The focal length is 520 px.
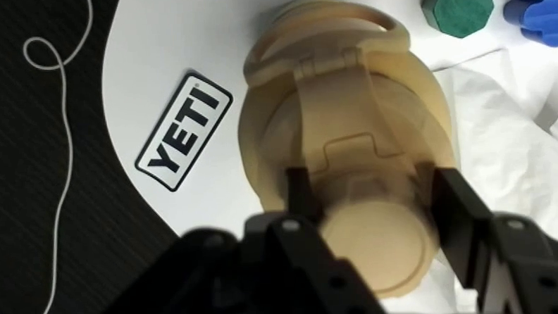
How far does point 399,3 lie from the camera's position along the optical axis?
0.385 meters

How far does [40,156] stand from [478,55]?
126.4 centimetres

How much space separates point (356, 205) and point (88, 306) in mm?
1598

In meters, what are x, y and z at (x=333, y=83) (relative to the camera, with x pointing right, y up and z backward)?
(0.020, 0.027, -0.186)

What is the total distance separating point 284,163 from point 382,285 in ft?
0.175

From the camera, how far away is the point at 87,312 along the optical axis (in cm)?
157.6

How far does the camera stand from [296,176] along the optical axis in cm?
15.6

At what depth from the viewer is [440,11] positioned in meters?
0.346

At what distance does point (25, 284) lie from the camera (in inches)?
60.63

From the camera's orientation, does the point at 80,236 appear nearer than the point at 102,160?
No

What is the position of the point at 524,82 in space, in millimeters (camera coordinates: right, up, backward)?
(190, 58, -400)

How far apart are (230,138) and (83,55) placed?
0.975 metres

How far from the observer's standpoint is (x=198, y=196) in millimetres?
455

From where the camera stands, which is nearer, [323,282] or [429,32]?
[323,282]

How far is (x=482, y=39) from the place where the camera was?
1.281ft

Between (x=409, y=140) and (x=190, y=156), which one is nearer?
(x=409, y=140)

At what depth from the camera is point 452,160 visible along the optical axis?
0.183 meters
